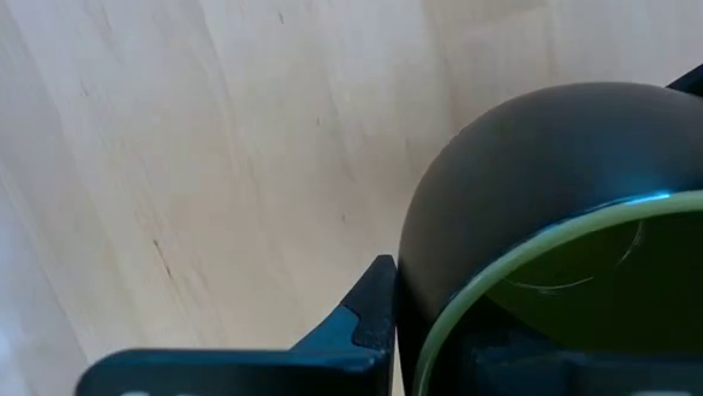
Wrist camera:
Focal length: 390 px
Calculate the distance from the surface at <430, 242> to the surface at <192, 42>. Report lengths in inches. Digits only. 6.2
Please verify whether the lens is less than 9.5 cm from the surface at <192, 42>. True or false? false
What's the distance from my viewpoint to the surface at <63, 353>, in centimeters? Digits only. 23.5
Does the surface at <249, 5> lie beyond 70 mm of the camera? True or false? true
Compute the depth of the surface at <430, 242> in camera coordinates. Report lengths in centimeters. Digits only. 8.2
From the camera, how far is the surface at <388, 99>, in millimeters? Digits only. 173
